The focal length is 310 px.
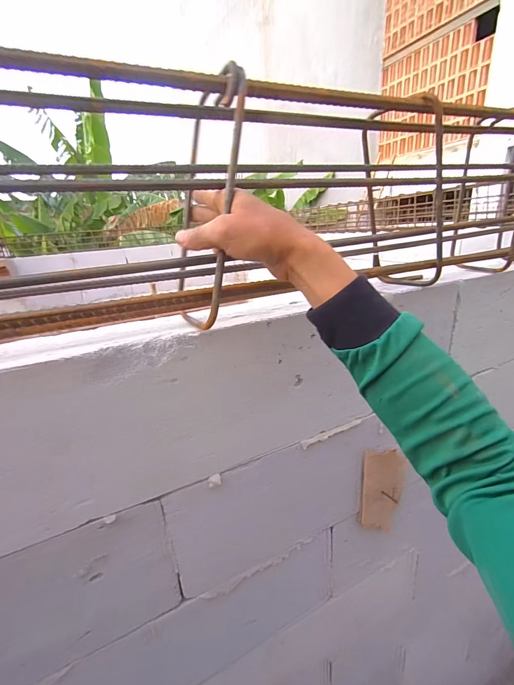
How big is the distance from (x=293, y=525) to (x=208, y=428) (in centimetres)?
25.5

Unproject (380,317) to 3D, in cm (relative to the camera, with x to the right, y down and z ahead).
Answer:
(10.4, -2.1, 26.4)

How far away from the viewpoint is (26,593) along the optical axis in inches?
13.75

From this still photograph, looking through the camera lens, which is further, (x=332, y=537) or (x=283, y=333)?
(x=332, y=537)

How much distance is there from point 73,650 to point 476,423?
53.9cm

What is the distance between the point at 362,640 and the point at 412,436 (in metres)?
0.985

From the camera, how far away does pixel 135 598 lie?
1.372ft

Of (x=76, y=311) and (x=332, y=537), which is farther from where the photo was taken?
(x=332, y=537)

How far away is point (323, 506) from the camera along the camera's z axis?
537mm

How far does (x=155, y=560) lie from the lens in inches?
16.27

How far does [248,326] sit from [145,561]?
0.332 m

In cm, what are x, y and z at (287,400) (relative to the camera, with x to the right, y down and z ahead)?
(4.1, 8.0, 43.4)

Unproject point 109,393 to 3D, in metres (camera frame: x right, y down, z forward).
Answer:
(-0.153, 0.053, 0.327)

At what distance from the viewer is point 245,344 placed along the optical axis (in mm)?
379

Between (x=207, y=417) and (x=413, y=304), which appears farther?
(x=413, y=304)

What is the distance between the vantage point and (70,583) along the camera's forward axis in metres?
0.365

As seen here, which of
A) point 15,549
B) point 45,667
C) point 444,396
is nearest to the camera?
point 444,396

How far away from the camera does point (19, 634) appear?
1.180 feet

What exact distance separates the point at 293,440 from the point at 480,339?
0.422 metres

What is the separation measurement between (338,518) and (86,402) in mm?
477

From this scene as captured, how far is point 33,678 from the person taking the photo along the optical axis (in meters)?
0.381

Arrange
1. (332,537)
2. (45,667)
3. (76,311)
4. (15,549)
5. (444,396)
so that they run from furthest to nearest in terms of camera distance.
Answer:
1. (332,537)
2. (45,667)
3. (15,549)
4. (76,311)
5. (444,396)

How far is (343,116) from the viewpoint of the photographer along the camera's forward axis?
0.445m
